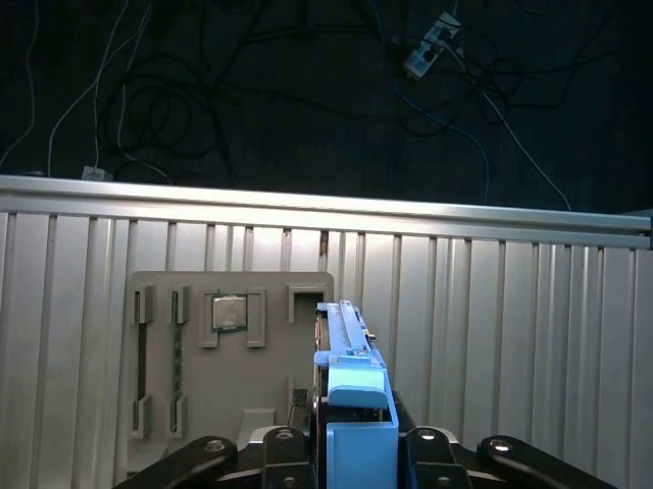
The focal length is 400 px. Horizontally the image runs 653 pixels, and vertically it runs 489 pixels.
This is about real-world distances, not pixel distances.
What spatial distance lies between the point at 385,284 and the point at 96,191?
1.041ft

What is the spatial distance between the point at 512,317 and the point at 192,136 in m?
1.10

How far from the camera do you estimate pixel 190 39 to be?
1.25 meters

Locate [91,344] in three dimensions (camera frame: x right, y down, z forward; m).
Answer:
(-0.240, 0.097, 0.409)

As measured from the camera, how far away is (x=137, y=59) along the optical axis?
1241 mm

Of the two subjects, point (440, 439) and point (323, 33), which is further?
point (323, 33)

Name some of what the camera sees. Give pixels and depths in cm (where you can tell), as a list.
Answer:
- table (510, 337): 44.7 cm
- disk (344, 330)

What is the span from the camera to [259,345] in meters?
0.41

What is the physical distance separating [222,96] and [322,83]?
0.32 m

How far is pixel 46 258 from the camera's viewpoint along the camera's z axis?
40.8cm

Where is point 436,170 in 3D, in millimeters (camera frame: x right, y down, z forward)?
(355, -257, 1304)

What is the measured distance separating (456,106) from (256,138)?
0.65 m

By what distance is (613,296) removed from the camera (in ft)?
1.51

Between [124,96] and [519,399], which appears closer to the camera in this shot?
[519,399]

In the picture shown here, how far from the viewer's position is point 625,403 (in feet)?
1.50

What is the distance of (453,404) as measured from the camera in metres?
0.44

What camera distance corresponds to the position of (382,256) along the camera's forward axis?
0.44 metres

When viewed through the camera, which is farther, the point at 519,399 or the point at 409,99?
the point at 409,99
